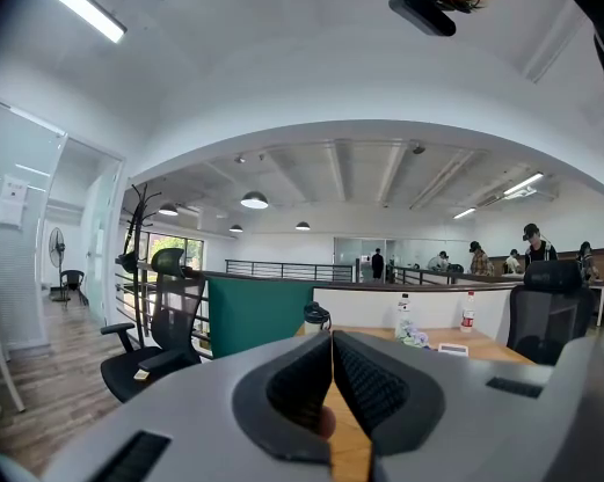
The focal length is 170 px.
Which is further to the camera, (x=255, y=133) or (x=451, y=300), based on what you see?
(x=255, y=133)

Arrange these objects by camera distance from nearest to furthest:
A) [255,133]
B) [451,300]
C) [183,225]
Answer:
[451,300], [255,133], [183,225]

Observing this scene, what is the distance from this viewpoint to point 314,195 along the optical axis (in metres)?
4.995

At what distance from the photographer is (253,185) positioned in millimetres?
4610

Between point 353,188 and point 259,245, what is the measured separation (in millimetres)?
3359

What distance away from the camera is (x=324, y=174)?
412.3 centimetres

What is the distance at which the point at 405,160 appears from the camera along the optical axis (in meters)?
3.097

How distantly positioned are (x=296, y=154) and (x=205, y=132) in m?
2.274

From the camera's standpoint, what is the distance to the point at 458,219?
13.331ft

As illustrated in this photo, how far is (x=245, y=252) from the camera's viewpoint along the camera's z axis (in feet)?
18.657

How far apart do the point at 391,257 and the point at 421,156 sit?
2.847 meters

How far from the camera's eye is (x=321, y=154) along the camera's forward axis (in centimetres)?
344.5

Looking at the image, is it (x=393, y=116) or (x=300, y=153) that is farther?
(x=300, y=153)

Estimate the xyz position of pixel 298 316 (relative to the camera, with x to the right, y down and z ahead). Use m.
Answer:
(-0.027, 0.431, 0.950)

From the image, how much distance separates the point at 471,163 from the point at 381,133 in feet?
10.793

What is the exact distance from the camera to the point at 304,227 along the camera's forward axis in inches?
201.16

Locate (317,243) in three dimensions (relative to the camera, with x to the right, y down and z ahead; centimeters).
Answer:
(44.5, 8.5, 519.7)

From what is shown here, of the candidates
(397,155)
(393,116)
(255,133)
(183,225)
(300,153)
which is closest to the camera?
(393,116)

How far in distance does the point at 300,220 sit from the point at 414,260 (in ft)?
11.778

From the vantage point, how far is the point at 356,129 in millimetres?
1128

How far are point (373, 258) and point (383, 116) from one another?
14.100ft

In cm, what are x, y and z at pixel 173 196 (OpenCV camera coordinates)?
(-349.7, -119.2, 422.6)

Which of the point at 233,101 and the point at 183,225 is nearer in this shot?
the point at 233,101
